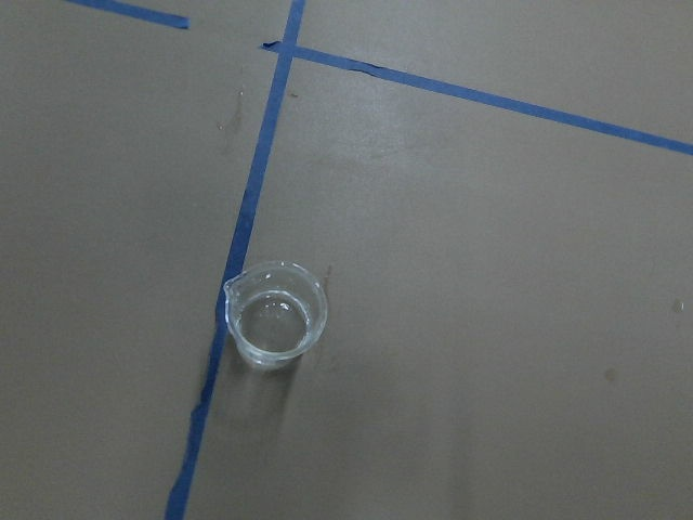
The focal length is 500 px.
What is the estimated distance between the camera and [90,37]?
0.34 metres

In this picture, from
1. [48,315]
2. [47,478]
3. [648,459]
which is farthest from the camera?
[648,459]

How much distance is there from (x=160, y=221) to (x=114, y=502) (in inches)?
6.23

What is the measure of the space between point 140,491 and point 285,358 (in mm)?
102

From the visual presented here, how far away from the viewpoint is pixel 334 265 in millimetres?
322

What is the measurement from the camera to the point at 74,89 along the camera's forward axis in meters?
0.33

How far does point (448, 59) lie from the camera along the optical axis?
0.39 metres

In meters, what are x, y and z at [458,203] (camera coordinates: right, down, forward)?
(0.078, -0.039, 0.352)

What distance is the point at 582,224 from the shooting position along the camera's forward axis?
1.200 feet

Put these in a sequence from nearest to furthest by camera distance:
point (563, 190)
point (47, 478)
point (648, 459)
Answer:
point (47, 478)
point (648, 459)
point (563, 190)

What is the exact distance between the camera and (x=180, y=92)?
33.9cm

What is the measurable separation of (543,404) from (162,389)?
0.763ft

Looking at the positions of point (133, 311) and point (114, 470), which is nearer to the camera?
point (114, 470)

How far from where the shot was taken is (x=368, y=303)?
319mm

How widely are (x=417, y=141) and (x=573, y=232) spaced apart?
0.429 feet

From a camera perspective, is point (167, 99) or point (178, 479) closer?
point (178, 479)

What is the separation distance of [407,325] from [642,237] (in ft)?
0.65

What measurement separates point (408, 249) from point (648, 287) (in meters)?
0.18

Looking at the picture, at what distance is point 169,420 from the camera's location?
0.910 ft

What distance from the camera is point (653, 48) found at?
43.4cm

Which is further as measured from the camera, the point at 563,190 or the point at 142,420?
the point at 563,190

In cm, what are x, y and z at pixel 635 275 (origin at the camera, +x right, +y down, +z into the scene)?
(20.7, 1.3, 36.1)

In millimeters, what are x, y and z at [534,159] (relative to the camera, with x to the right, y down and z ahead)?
(140, -74, 375)
